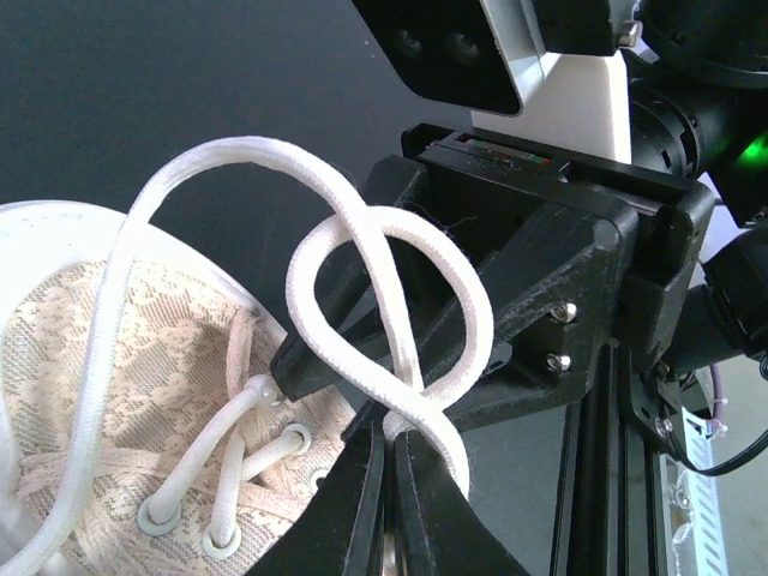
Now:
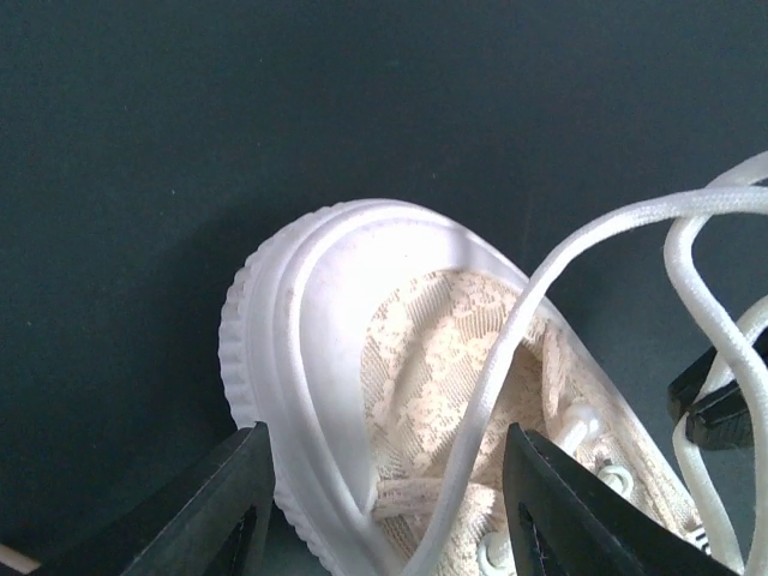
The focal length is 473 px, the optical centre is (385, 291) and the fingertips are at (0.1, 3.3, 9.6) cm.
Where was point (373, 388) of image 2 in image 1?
[22, 367]
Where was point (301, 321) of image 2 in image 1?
out of view
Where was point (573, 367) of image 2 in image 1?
[262, 346]
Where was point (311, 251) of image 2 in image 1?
out of view
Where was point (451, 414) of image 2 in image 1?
[141, 399]
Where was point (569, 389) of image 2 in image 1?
[256, 364]
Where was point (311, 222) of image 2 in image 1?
out of view
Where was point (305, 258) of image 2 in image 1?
out of view
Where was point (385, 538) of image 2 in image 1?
[30, 516]
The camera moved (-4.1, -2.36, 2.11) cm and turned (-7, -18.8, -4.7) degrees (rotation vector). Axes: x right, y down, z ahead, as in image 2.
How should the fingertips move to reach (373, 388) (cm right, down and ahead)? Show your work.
Same point in image 1: (22, 367)
Lens distortion: small
With the camera's turn undone = (22, 367) rotated by (7, 18.8, 4.7) degrees = (225, 282)
Shift in x = 225 - 373 = -148 px
Pixels from centre = 225 - 385 = -160 px
Depth = (focal length * move right - pixels from centre * move ahead) / shift = (473 * (-4.1) - (-160) * 2.11) / (-148) = (-1939.3 - (-337.6)) / (-148) = -1601.7 / (-148) = 10.8 cm
Right of the camera = (x - centre x) * depth / focal length = (373 - 385) * 10.8 / 473 = -0.3 cm
Down from the camera = (y - centre y) * depth / focal length = (388 - 291) * 10.8 / 473 = 2.2 cm
Offset = (right, down, depth) - fingertips = (-0.3, 2.2, 10.8) - (0.1, 3.3, 9.6) = (-0.4, -1.1, 1.2) cm
Between the fingers? no
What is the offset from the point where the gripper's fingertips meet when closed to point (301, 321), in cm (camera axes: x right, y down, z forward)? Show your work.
Same point in image 1: out of view, so can't triangulate
Estimated depth ≈ 10.2 cm
Right of the camera = (x - centre x) * depth / focal length = (301 - 385) * 10.2 / 473 = -1.8 cm
Down from the camera = (y - centre y) * depth / focal length = (321 - 291) * 10.2 / 473 = 0.6 cm
Offset = (right, down, depth) - fingertips = (-1.8, 0.6, 10.2) - (0.1, 3.3, 9.6) = (-1.9, -2.7, 0.6) cm
Between the fingers? no
